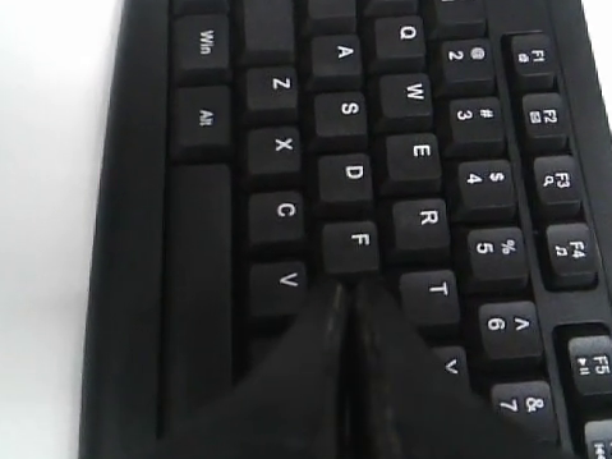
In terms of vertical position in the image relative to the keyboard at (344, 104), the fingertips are further down.
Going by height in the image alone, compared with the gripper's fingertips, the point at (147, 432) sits lower.
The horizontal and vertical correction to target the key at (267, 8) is 2.2 centimetres left and 5.7 centimetres up.
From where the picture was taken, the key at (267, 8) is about 18.6 centimetres away.
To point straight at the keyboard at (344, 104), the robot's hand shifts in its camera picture up.
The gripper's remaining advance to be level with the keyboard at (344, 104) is 7.2 centimetres.
